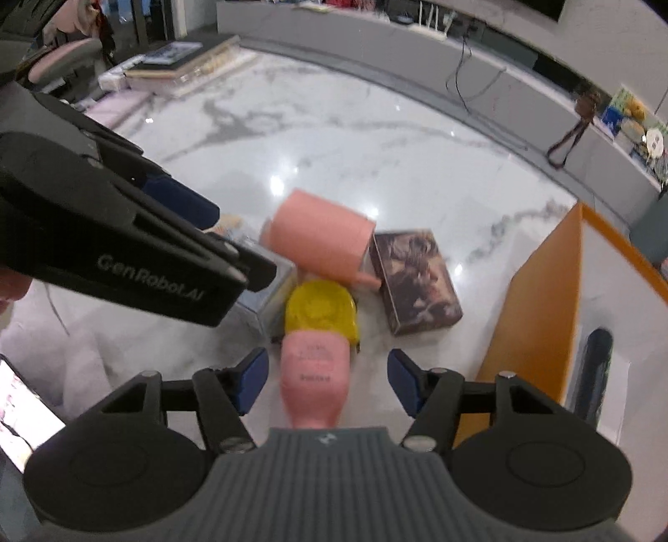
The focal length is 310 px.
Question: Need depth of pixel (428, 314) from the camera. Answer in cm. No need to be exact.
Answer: Along the camera's viewing axis, pixel (428, 314) is 23 cm out.

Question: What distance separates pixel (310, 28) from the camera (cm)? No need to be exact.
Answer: The estimated depth of pixel (310, 28) from the camera is 143 cm.

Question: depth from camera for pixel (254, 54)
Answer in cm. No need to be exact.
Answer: Pixel (254, 54) has a depth from the camera of 50 cm.

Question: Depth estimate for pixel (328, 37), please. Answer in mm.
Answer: Pixel (328, 37) appears at a camera distance of 1426 mm.

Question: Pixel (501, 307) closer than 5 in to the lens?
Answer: no

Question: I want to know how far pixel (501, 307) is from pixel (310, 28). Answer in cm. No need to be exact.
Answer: As the crow flies, pixel (501, 307) to pixel (310, 28) is 196 cm.

